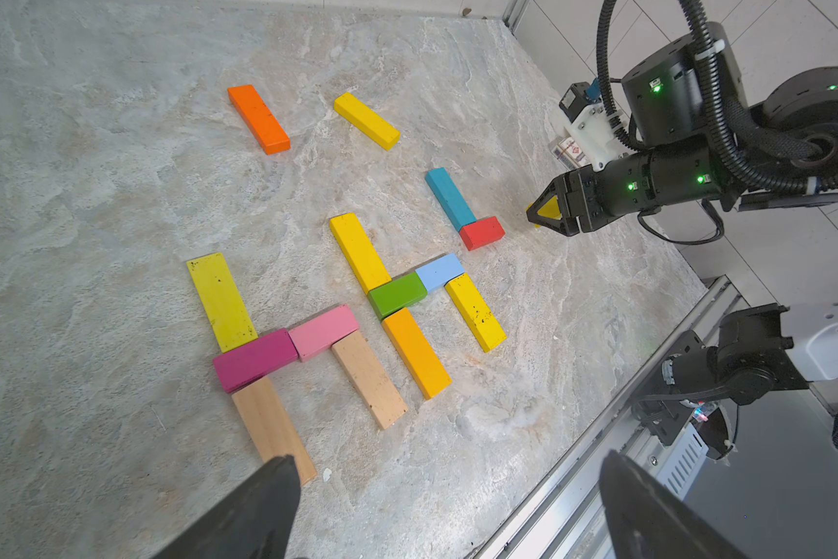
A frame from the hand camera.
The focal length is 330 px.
Along the gripper's pointing direction, the plain wood block at 353,350 lies ahead of the fingertips by 19cm.
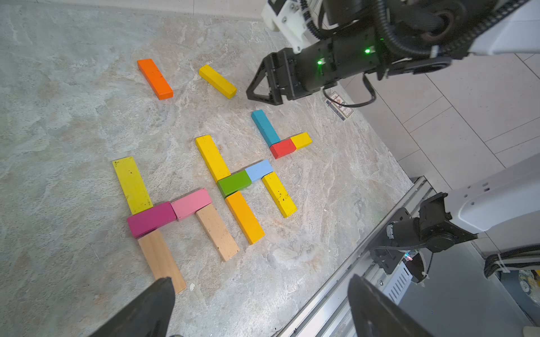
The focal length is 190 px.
Along the gripper's pointing direction, the short yellow block at 285,205 lies ahead of the fingertips by 25cm.
